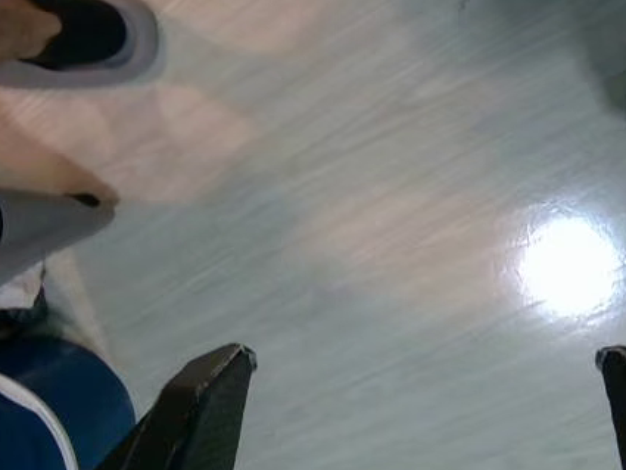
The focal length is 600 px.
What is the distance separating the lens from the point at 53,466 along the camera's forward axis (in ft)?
2.086

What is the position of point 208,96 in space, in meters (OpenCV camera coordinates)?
(-0.111, -0.148, 0.673)

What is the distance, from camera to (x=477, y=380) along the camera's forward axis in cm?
65.8

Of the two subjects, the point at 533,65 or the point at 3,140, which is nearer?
the point at 533,65

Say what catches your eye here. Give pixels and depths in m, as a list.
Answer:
- pale wood floor (389, 212): 0.647 m

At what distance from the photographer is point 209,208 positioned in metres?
0.700

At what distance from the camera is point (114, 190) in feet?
2.381

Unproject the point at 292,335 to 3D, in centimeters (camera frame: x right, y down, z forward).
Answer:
(-2.3, 11.7, 70.6)

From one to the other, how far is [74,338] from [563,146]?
24.33 inches

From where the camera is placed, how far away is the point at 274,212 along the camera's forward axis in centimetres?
68.1

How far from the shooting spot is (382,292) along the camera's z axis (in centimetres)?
66.7

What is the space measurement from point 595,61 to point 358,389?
434mm

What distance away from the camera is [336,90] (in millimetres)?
635

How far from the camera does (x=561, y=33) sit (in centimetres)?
56.8

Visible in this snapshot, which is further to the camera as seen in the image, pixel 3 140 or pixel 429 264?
pixel 3 140

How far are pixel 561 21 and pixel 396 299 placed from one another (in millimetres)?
328

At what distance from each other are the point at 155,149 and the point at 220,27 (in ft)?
0.500
